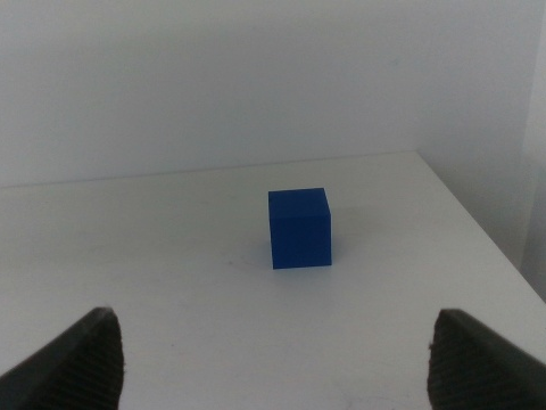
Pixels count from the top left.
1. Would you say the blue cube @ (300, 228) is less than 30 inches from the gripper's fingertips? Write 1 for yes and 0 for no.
1
